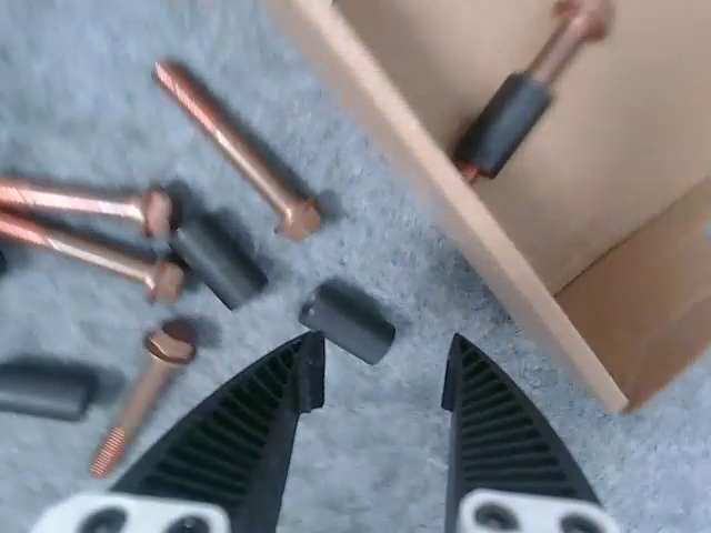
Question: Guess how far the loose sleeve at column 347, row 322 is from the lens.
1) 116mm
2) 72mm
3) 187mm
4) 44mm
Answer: 3) 187mm

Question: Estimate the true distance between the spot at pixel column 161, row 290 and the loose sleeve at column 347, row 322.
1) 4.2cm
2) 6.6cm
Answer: 2) 6.6cm

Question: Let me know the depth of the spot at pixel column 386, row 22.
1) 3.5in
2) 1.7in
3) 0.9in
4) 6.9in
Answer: 4) 6.9in

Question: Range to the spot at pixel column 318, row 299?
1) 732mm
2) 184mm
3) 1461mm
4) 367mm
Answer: 2) 184mm

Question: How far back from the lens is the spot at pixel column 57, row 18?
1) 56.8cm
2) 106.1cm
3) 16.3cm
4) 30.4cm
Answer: 3) 16.3cm

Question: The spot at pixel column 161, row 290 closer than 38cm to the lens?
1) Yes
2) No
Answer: 1) Yes

